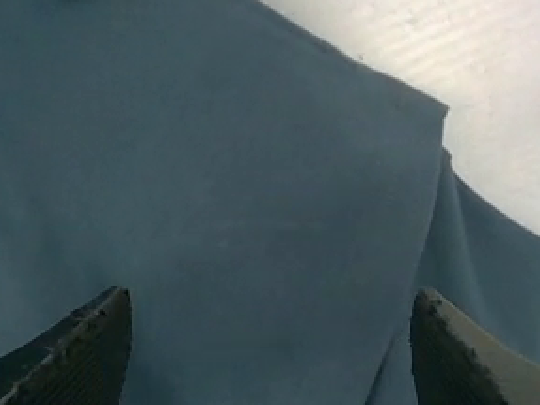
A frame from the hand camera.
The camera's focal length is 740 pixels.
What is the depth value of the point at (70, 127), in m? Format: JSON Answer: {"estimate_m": 0.25}
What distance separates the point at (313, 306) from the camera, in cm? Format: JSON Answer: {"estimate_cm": 24}
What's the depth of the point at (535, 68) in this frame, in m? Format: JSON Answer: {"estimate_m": 0.26}
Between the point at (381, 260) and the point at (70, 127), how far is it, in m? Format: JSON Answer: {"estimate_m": 0.11}
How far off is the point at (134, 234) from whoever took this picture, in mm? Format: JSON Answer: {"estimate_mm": 245}
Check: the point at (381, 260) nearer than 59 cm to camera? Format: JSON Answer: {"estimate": true}
